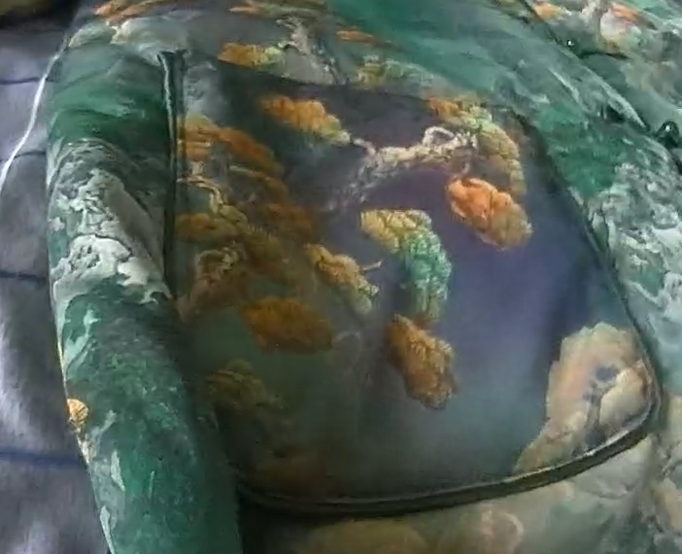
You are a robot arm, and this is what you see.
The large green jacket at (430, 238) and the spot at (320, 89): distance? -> 6.7cm.
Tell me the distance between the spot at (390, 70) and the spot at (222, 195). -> 9.8cm.
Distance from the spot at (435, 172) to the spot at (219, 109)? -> 6.7cm.
